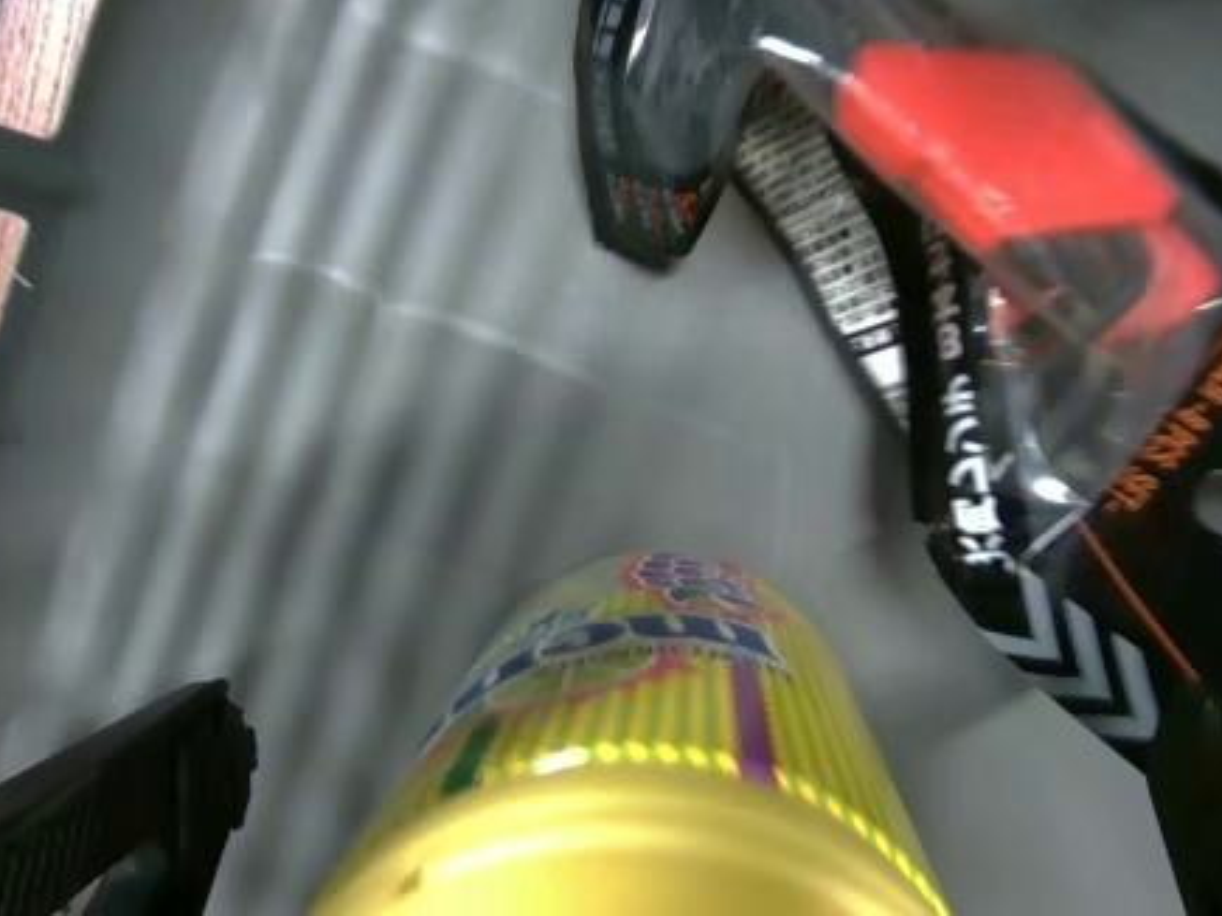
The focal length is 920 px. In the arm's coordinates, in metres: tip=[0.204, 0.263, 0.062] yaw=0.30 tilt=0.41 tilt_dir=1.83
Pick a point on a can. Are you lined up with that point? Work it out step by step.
Can: pixel (650, 776)
Going straight down, the gripper lands at: (685, 619)
Error right in the image ~ -0.003 m
Error up in the image ~ 0.011 m (as if seen from straight overhead; perspective puts the point's pixel below the landing spot)
Image right, in the arm's axes = (cos(yaw), sin(yaw)) = (cos(0.30), sin(0.30)) = (0.955, 0.296)
Image up, in the arm's axes = (-sin(yaw), cos(yaw)) = (-0.296, 0.955)
Move = error right * image right + error up * image up = -0.003 * (0.955, 0.296) + 0.011 * (-0.296, 0.955) = (-0.006, 0.010) m
New position = tip + move = (0.204, 0.263) + (-0.006, 0.010) = (0.198, 0.273) m
Length of the move = sqrt((-0.006)**2 + 0.010**2) = 0.012 m
Lined up (within 0.02 m)? 0.012 < 0.02, so yes
